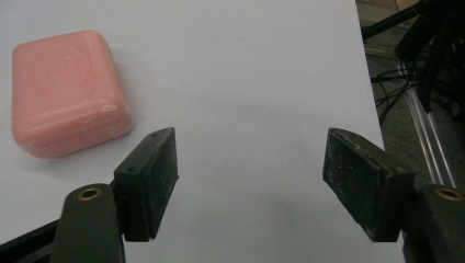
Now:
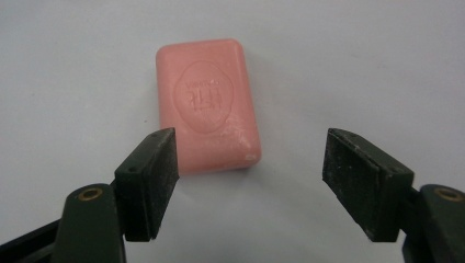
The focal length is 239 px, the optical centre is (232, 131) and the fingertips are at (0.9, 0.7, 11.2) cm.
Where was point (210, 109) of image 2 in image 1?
[65, 78]
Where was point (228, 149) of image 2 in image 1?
[83, 104]
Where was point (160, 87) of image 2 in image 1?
[14, 72]
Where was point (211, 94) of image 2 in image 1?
[66, 67]
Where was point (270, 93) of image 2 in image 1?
[144, 74]
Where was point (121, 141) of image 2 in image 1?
out of view
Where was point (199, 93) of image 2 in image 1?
[53, 68]
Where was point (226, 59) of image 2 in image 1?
[83, 41]
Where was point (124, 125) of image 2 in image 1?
out of view
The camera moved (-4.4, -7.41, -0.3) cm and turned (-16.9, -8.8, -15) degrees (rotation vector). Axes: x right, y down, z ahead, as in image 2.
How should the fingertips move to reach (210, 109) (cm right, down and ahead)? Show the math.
In image 1: (65, 78)
Lens distortion: small
Corrected for the turn = (65, 78) rotated by (16.9, 8.8, 15) degrees = (125, -35)
Parallax in y = -35 − 109 = -144 px
Pixels from centre = -35 − 131 = -166 px
Depth = (focal length × move down − pixels from centre × move ahead) ÷ parallax = (239 × (-7.41) − (-166) × (-0.3)) ÷ (-144) = (-1770.99 − 49.8) ÷ (-144) = -1820.79 ÷ (-144) = 12.6 cm
Right of the camera = (x − centre x) × depth ÷ focal length = (210 − 232) × 12.6 ÷ 239 = -1.2 cm
Down from the camera = (y − centre y) × depth ÷ focal length = (109 − 131) × 12.6 ÷ 239 = -1.2 cm
Offset = (right, down, depth) − fingertips = (-1.2, -1.2, 12.6) − (0.9, 0.7, 11.2) = (-2.1, -1.9, 1.4) cm
Between the fingers? no
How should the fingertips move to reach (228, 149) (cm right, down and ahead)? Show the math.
In image 1: (83, 104)
Lens distortion: small
Corrected for the turn = (83, 104) rotated by (16.9, 8.8, 15) degrees = (139, -1)
Parallax in y = -1 − 149 = -150 px
Pixels from centre = -1 − 131 = -132 px
Depth = (focal length × move down − pixels from centre × move ahead) ÷ parallax = (239 × (-7.41) − (-132) × (-0.3)) ÷ (-150) = (-1770.99 − 39.6) ÷ (-150) = -1810.59 ÷ (-150) = 12.1 cm
Right of the camera = (x − centre x) × depth ÷ focal length = (228 − 232) × 12.1 ÷ 239 = -0.2 cm
Down from the camera = (y − centre y) × depth ÷ focal length = (149 − 131) × 12.1 ÷ 239 = 0.9 cm
Offset = (right, down, depth) − fingertips = (-0.2, 0.9, 12.1) − (0.9, 0.7, 11.2) = (-1.1, 0.2, 0.9) cm
Between the fingers? maybe
